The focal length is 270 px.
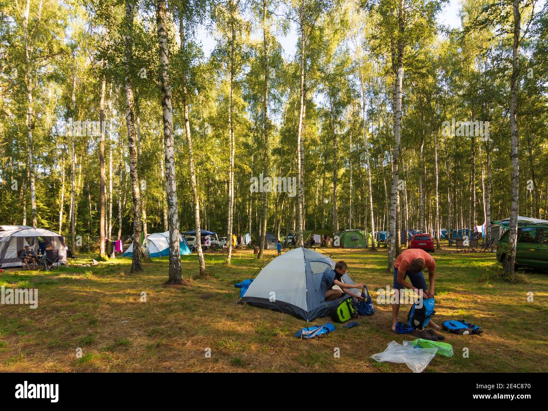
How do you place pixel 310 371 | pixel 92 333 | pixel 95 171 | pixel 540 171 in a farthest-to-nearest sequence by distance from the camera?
pixel 95 171, pixel 540 171, pixel 92 333, pixel 310 371

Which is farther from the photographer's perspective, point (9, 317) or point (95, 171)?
point (95, 171)

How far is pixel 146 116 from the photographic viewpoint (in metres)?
24.1

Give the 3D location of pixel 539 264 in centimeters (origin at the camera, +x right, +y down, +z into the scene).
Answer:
(1064, 237, 1074)

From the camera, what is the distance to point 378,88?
2462 centimetres

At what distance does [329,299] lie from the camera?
21.4ft

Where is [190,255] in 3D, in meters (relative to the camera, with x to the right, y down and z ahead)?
(-6.81, 4.07, 21.66)

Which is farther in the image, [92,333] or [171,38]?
[171,38]

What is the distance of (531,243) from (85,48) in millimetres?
29297

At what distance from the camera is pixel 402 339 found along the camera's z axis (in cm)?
495

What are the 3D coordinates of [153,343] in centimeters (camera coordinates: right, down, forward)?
(-222, 253, 490)

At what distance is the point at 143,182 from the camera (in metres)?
18.7

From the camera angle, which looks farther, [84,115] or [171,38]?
[84,115]

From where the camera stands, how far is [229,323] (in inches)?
234

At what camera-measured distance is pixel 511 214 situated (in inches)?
377

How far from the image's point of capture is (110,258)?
59.5ft

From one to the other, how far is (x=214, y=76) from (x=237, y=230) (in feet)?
91.2

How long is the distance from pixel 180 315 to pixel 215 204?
3412cm

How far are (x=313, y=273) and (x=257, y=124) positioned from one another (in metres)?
22.8

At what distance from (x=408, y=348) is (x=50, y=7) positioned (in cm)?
2761

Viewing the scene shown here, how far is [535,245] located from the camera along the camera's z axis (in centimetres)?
1078

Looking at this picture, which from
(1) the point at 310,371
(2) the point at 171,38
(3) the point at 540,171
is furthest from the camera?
(3) the point at 540,171

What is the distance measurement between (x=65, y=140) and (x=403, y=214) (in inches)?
1771
